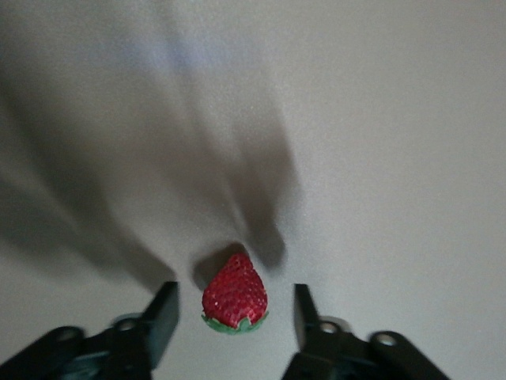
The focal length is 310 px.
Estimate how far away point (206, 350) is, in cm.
18.2
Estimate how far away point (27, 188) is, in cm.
11.8
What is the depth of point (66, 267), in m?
0.137
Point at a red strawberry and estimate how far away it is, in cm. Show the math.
Location: (234, 298)
Edges: (215, 329), (258, 275)
Span in pixels = √((258 - 215)² + (329 - 275)²) = 69 px
True span ≈ 3.1 cm
Depth = focal length · true span / span in pixels = 310 · 3.1 / 69 = 13.9 cm
